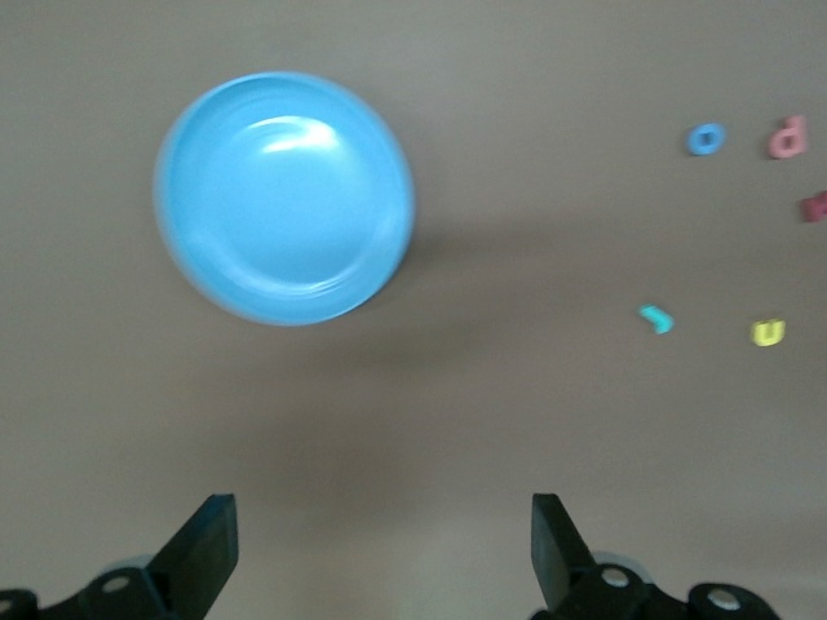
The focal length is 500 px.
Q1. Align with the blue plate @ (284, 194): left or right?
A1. Left

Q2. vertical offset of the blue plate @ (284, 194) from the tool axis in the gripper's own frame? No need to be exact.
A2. 6 inches up

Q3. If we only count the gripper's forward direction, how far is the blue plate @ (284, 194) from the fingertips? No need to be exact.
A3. Approximately 10 inches

